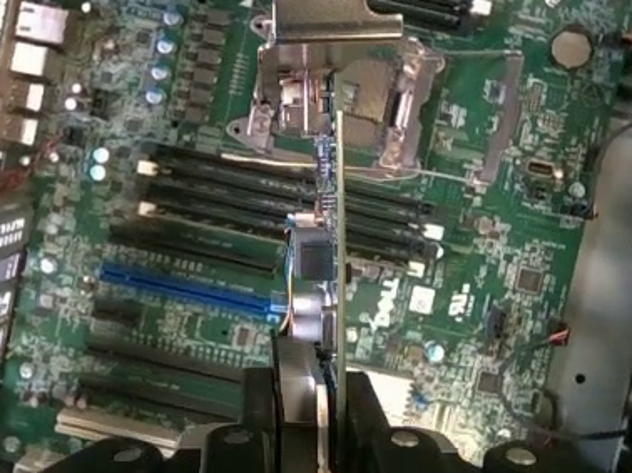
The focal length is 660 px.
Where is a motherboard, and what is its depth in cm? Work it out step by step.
Pixel: (166, 184)
Opposite edges: (30, 165), (592, 209)
Span in the image = sqrt((592 - 30)^2 + (209 - 165)^2) = 564 px
True span ≈ 28.7 cm
Depth = focal length * true span / span in the image = 660 * 28.7 / 564 = 33.6 cm
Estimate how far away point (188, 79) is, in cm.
34.3
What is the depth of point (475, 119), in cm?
34.0
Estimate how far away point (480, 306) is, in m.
0.343
